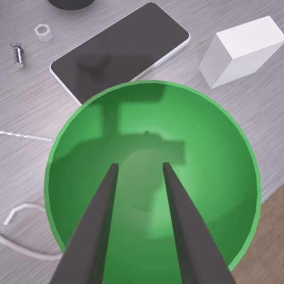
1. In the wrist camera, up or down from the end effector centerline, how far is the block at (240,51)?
Nudge it 0.059 m up.
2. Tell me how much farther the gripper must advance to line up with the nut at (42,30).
About 0.166 m along the axis.
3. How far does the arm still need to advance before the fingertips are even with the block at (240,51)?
The block at (240,51): 0.096 m.
